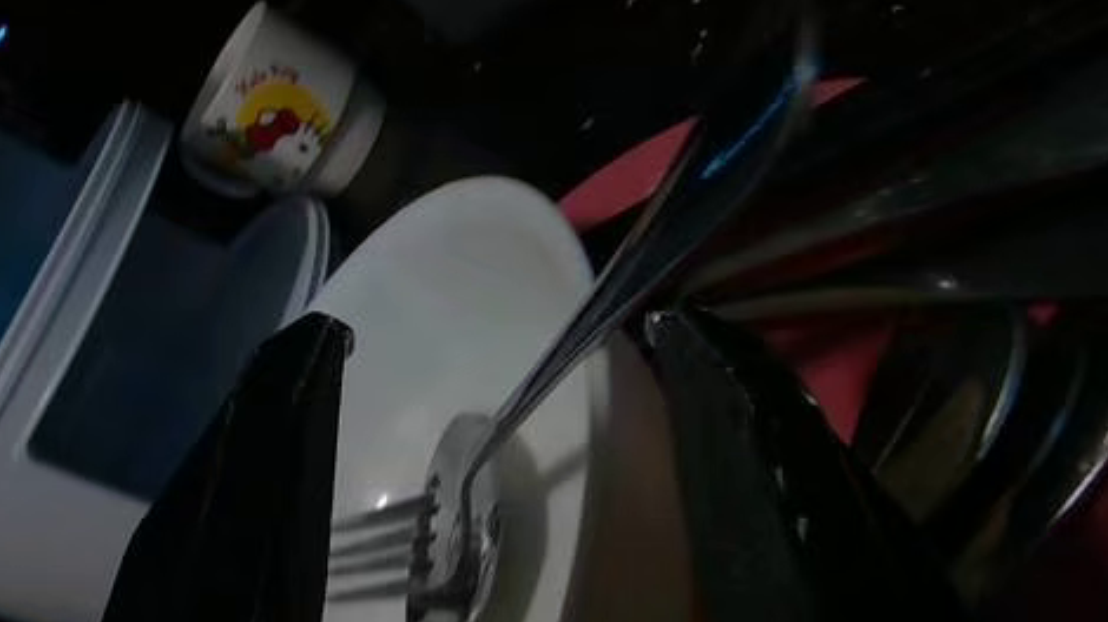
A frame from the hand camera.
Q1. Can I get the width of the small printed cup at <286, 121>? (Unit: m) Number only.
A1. 0.086

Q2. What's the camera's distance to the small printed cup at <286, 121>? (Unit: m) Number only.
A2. 0.463

